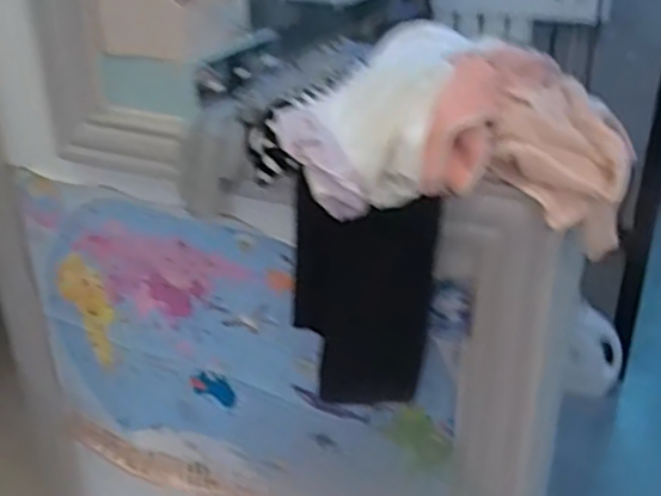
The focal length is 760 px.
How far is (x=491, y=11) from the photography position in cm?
193.4

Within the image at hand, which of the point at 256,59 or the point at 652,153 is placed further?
the point at 652,153

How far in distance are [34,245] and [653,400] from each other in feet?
6.34

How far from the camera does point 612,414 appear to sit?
7.468ft

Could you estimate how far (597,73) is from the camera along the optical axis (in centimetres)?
200.5

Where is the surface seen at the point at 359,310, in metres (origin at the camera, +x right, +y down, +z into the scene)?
(0.039, 0.084, 1.021)

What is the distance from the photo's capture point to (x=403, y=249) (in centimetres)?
97.7

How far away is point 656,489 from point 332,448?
120.4 centimetres

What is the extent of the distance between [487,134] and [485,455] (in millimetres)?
471

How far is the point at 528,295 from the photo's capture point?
0.95 meters

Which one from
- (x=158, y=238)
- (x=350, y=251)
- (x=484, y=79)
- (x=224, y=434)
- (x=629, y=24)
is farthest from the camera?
(x=629, y=24)

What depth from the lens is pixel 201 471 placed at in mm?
1427

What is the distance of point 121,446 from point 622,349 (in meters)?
1.52

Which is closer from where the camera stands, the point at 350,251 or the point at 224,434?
the point at 350,251

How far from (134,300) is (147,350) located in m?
0.10

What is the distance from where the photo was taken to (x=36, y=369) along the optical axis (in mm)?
1522

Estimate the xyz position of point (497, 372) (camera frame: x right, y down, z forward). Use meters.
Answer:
(0.223, 0.165, 1.000)

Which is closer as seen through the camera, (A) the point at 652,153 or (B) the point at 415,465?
(B) the point at 415,465

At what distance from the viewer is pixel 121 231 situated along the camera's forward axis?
1203mm

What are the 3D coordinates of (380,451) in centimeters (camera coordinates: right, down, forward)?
(8.0, 32.5, 120.7)

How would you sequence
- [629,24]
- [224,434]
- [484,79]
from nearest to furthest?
[484,79]
[224,434]
[629,24]

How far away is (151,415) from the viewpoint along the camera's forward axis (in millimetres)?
1387

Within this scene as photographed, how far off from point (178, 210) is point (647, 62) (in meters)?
1.39
